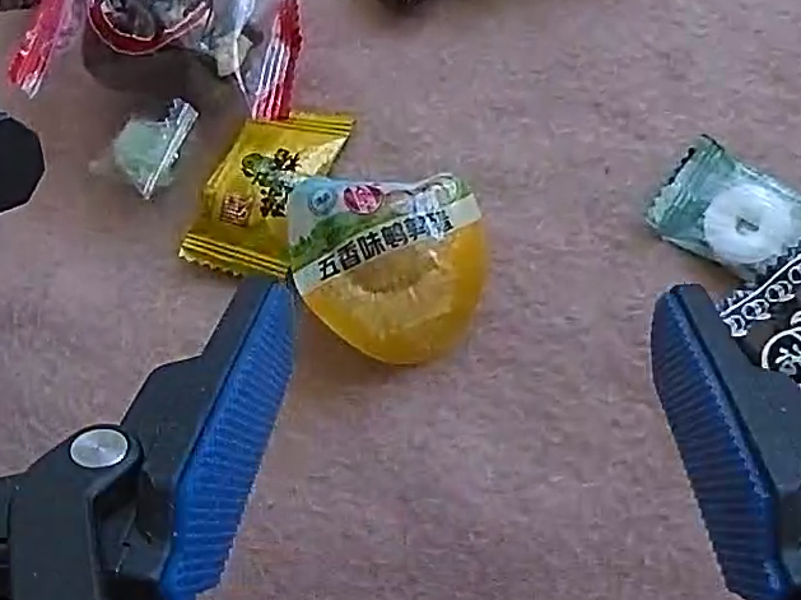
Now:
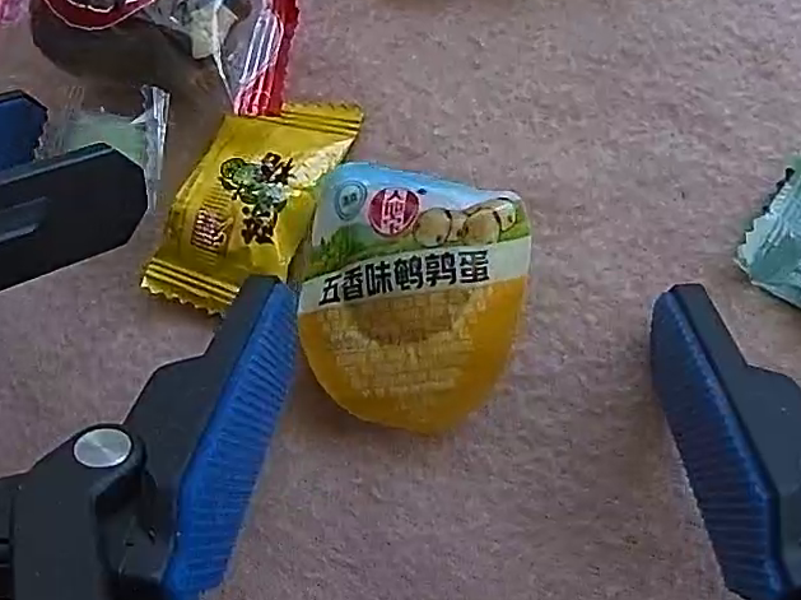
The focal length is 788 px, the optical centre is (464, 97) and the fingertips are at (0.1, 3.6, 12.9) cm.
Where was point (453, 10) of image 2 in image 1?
[424, 35]
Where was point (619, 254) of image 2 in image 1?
[555, 217]
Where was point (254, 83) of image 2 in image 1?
[267, 95]
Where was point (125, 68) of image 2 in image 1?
[160, 84]
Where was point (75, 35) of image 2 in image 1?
[121, 59]
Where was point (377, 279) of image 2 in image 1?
[369, 246]
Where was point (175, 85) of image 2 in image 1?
[201, 97]
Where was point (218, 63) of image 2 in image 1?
[239, 79]
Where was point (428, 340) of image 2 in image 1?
[423, 282]
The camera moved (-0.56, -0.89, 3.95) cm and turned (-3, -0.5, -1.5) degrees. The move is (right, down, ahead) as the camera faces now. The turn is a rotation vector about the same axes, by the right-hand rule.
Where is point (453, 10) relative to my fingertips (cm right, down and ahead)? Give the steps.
Same point in image 1: (424, 35)
Lens distortion: small
With the camera's turn undone = (424, 35) rotated by (3, 0.5, 1.5) degrees = (433, -8)
Shift in x = 433 - 453 = -20 px
Pixels from centre = 433 - 464 = -31 px
Depth = (focal length · move right - pixels from centre · move ahead) / shift = (788 · (-0.56) - (-31) · 3.95) / (-20) = (-441.28 - (-122.45)) / (-20) = -318.83 / (-20) = 15.9 cm
Right of the camera = (x - centre x) · depth / focal length = (453 - 464) · 15.9 / 788 = -0.2 cm
Down from the camera = (y - centre y) · depth / focal length = (10 - 97) · 15.9 / 788 = -1.8 cm
Offset = (right, down, depth) - fingertips = (-0.2, -1.8, 15.9) - (0.1, 3.6, 12.9) = (-0.3, -5.4, 3.0) cm
Would the fingertips close on that exact spot? no
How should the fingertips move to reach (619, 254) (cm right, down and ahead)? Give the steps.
Same point in image 1: (555, 217)
Lens distortion: small
With the camera's turn undone = (555, 217) rotated by (3, 0.5, 1.5) degrees = (559, 178)
Shift in y = 178 - 254 = -76 px
Pixels from centre = 178 - 97 = 81 px
Depth = (focal length · move down - pixels from centre · move ahead) / shift = (788 · (-0.89) - 81 · 3.95) / (-76) = (-701.32 - 319.95) / (-76) = -1021.27 / (-76) = 13.4 cm
Right of the camera = (x - centre x) · depth / focal length = (619 - 464) · 13.4 / 788 = 2.6 cm
Down from the camera = (y - centre y) · depth / focal length = (254 - 97) · 13.4 / 788 = 2.7 cm
Offset = (right, down, depth) - fingertips = (2.6, 2.7, 13.4) - (0.1, 3.6, 12.9) = (2.5, -0.9, 0.5) cm
Would the fingertips close on that exact spot? maybe
